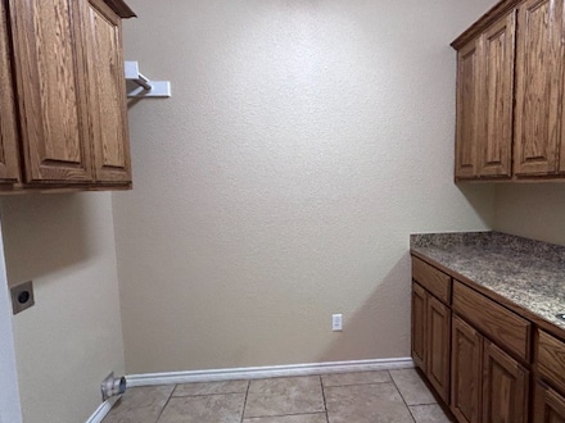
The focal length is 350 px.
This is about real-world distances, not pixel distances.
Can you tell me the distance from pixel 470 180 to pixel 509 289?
1.02 metres

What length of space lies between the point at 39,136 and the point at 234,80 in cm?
136

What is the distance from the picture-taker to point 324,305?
2.54 m

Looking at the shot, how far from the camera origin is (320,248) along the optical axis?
8.23 ft

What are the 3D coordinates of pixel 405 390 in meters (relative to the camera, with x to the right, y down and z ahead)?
(0.82, 1.19, 2.26)

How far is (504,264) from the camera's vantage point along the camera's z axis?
1.85 meters

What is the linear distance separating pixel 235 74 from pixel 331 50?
67 cm

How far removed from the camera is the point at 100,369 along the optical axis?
2.26 metres

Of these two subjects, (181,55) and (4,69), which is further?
(181,55)

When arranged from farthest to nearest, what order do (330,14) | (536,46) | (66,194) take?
1. (330,14)
2. (66,194)
3. (536,46)

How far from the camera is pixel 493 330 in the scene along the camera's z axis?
144 cm

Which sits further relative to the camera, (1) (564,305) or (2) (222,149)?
(2) (222,149)

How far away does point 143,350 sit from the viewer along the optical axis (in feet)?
8.41

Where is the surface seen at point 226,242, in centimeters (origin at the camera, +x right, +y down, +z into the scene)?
(-37, 22, 251)

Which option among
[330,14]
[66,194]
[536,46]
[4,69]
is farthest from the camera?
[330,14]

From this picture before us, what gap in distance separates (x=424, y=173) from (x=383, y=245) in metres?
0.60

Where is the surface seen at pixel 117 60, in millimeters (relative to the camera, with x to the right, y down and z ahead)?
(-822, -764, 1907)

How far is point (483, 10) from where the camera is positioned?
2.37 meters

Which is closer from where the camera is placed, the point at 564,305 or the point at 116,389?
the point at 564,305

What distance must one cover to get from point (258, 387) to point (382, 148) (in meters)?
1.86

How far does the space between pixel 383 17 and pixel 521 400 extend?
7.75 feet

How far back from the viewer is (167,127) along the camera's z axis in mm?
2437

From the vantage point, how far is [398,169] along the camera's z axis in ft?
8.06
